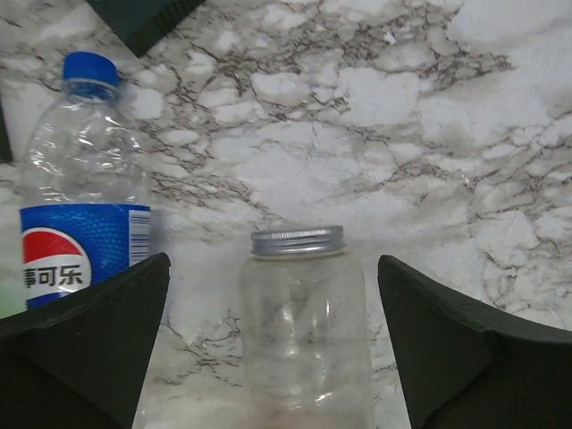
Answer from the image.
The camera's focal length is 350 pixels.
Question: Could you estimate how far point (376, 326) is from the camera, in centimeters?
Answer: 24.0

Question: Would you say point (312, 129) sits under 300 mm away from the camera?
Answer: Yes

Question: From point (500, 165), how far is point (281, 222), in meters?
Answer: 0.158

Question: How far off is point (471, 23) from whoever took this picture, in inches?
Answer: 9.6

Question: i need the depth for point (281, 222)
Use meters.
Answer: 0.237

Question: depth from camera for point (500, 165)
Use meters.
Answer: 0.244

